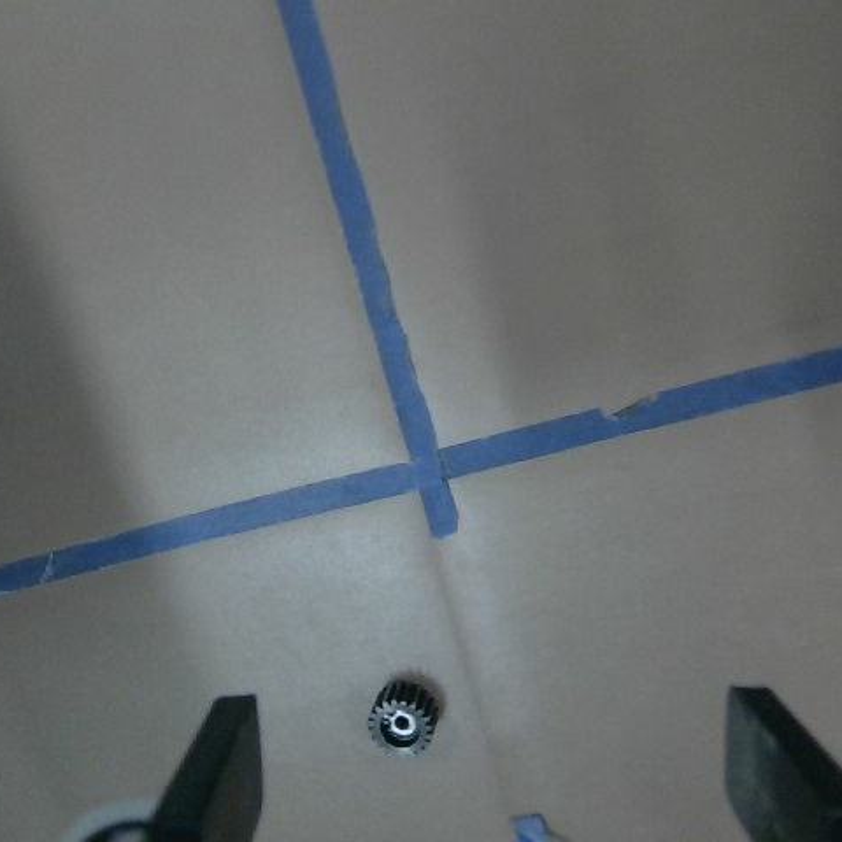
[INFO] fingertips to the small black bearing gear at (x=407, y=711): 111 mm
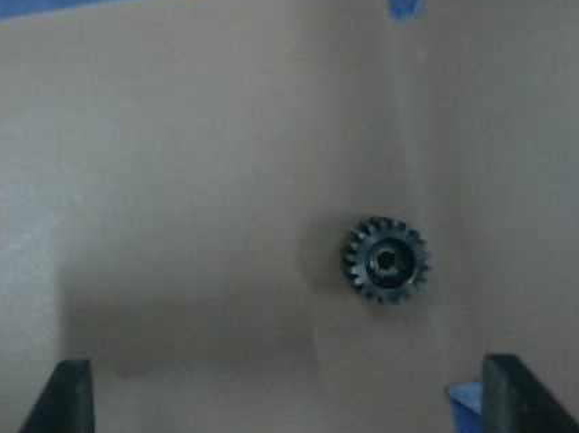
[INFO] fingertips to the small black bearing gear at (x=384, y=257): 40 mm
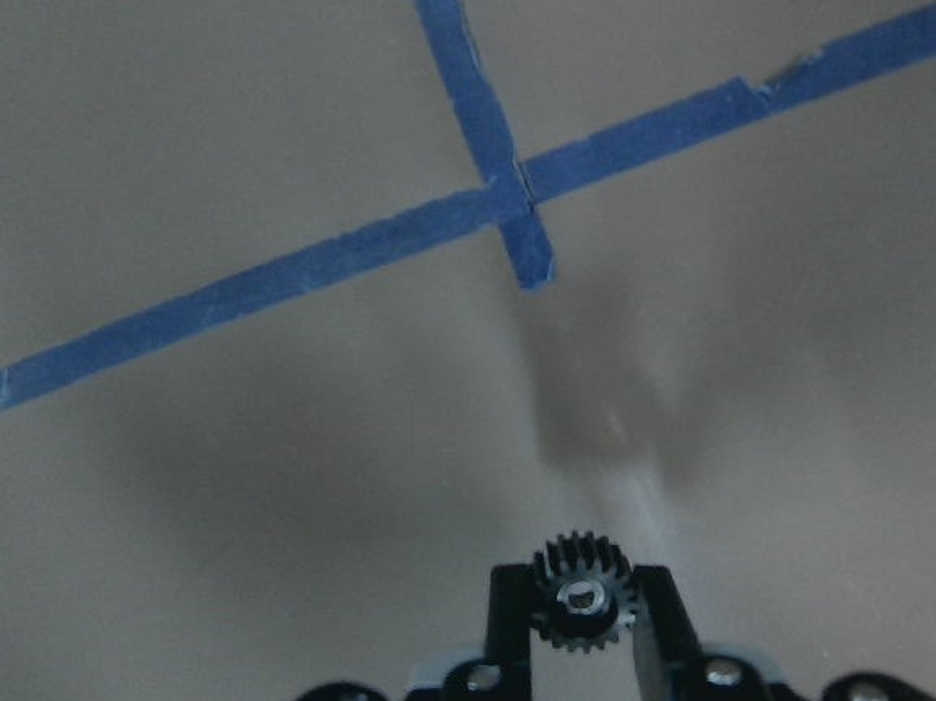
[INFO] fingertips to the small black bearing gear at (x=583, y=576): 11 mm
